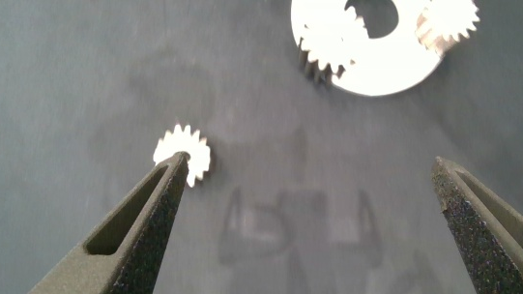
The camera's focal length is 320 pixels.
(1) will need to grip the smaller gear located at (332, 34), how wide is it
(in inches)
Solution: 2.3
(2) Estimate the distance between the camera and the smaller gear located at (332, 34). (in inches)
Solution: 9.9
